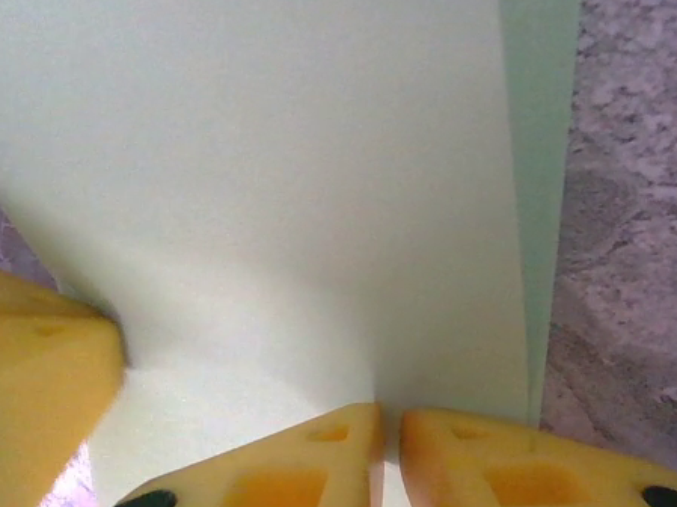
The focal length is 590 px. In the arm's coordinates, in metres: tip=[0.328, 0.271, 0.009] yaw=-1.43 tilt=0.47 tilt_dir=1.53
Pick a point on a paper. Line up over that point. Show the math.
Paper: at (255, 98)
Where the gripper would land: (412, 427)
Offset right in the picture ~ -0.020 m
Offset up in the picture ~ 0.052 m
Picture right, in the arm's axes = (cos(yaw), sin(yaw)) = (cos(-1.43), sin(-1.43)) = (0.140, -0.990)
Picture up, in the arm's axes = (-sin(yaw), cos(yaw)) = (0.990, 0.140)
Move = offset right * picture right + offset up * picture up = -0.020 * (0.140, -0.990) + 0.052 * (0.990, 0.140) = (0.049, 0.027) m
Target = tip + move = (0.328, 0.271) + (0.049, 0.027) = (0.377, 0.298) m
Distance to move = sqrt(0.049**2 + 0.027**2) = 0.056 m
Already lined up (within 0.02 m)? 0.056 >= 0.02, so no
